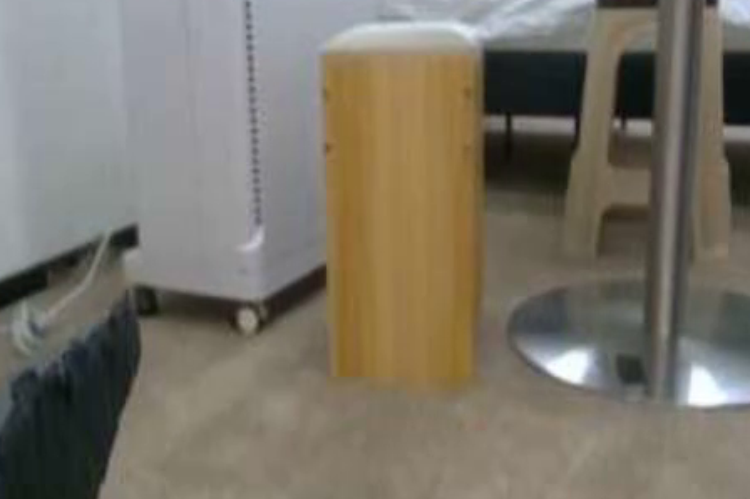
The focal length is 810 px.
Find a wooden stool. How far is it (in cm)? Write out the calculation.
Pixel: (404, 82)
Edge pixels: (328, 205), (481, 205)
Apparent size = 481 - 328 = 153 px
Physical size ~ 23.9 cm
Distance from the camera = focal length * physical size / apparent size = 810 * 23.9 / 153 = 126.5 cm
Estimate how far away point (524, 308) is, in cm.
156.9
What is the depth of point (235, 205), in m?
1.48
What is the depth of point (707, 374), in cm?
128.3
